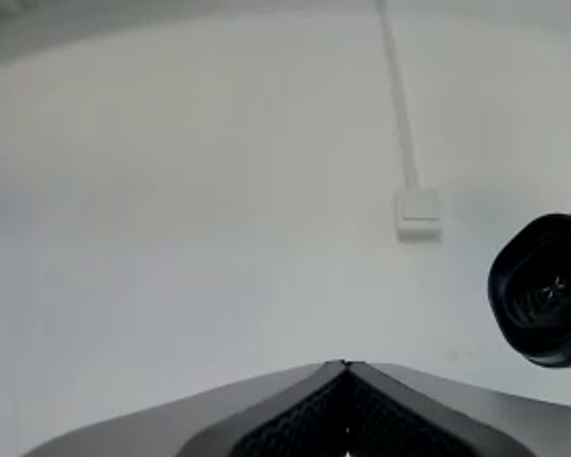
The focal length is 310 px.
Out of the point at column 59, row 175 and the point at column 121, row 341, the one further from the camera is the point at column 59, row 175.
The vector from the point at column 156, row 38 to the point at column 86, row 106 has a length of 12 in.
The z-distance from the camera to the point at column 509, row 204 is 21 in.
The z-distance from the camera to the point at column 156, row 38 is 36 in.
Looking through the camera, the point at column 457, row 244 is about 21 in away.
